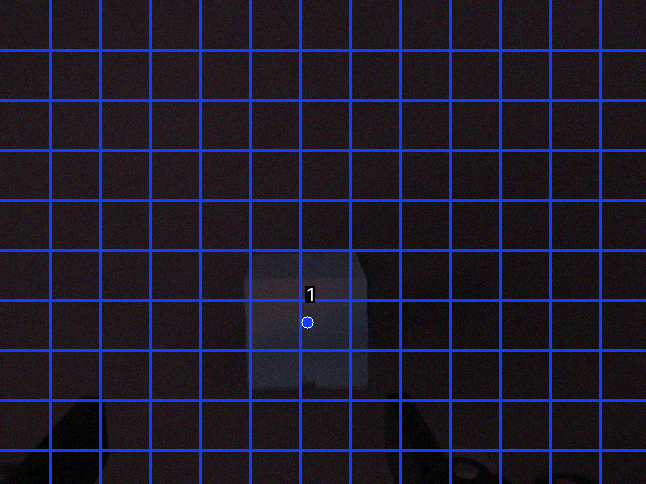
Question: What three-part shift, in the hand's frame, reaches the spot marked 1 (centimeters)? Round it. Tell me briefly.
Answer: 2 cm right, 2 cm up and 6 cm forward in the hand's frame.

